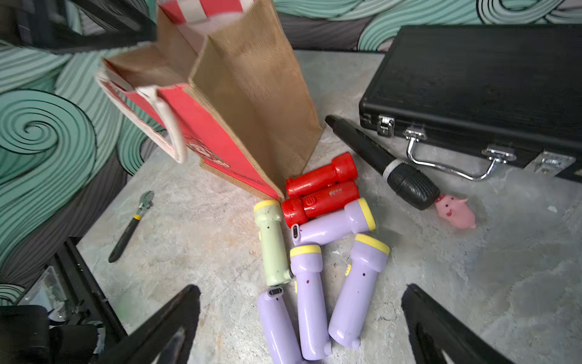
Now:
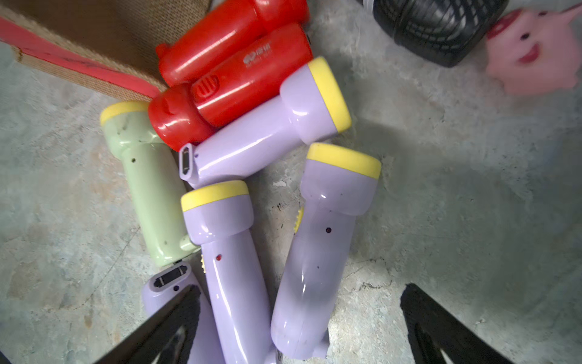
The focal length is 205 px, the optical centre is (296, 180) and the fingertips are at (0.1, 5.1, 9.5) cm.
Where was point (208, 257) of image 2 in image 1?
[300, 282]
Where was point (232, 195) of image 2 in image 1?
[316, 252]
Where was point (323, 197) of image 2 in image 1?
[361, 259]
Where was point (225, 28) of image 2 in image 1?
[320, 176]
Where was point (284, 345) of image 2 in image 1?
[337, 335]
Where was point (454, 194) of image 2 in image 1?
[429, 272]
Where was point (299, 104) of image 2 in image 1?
[353, 215]
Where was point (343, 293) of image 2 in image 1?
[369, 321]
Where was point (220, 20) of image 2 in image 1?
[319, 173]
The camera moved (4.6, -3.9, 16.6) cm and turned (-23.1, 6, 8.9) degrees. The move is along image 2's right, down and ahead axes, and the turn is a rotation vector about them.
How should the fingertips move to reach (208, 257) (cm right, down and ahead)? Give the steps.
Match in image 1: (300, 282)
Lens distortion: small
With the camera's turn undone = (300, 282) rotated by (23.1, -6, -8.9) degrees = (287, 192)
Shift in x = 287 - 208 = 79 px
Pixels from centre = 287 - 296 = -9 px
Depth = (focal length * move right - pixels from centre * move ahead) / shift = (205 * 4.6 - (-9) * 16.6) / 79 = (943 - (-149.4)) / 79 = 1092.4 / 79 = 13.8 cm
Right of the camera ≈ -5.9 cm
Down from the camera ≈ 4.9 cm
From the fingertips = (right, down, depth) - fingertips = (-5.9, 4.9, 13.8) - (0.1, 5.1, 9.5) = (-6.0, -0.2, 4.3) cm
Would the fingertips close on that exact spot? no
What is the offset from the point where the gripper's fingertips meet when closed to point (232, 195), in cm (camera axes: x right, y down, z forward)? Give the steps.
Match in image 1: (316, 252)
Lens distortion: small
With the camera's turn undone = (316, 252) rotated by (23.1, -6, -8.9) degrees = (298, 165)
Shift in x = 298 - 232 = 66 px
Pixels from centre = 298 - 296 = 2 px
Depth = (focal length * move right - pixels from centre * move ahead) / shift = (205 * 4.6 - 2 * 16.6) / 66 = (943 - 33.2) / 66 = 909.8 / 66 = 13.8 cm
Right of the camera = (x - centre x) * depth / focal length = (232 - 296) * 13.8 / 205 = -4.3 cm
Down from the camera = (y - centre y) * depth / focal length = (195 - 180) * 13.8 / 205 = 1.0 cm
From the fingertips = (right, down, depth) - fingertips = (-4.3, 1.0, 13.8) - (0.1, 5.1, 9.5) = (-4.4, -4.1, 4.3) cm
Would the fingertips close on that exact spot? no
